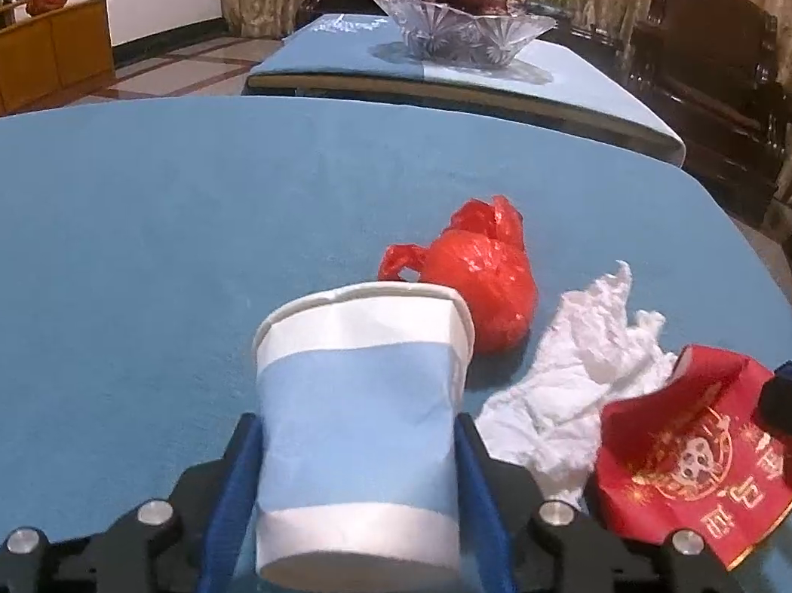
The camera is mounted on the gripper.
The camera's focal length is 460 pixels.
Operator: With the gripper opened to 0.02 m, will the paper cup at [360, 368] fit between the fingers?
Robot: No.
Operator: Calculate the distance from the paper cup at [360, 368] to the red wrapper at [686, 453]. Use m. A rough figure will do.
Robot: 0.12 m.
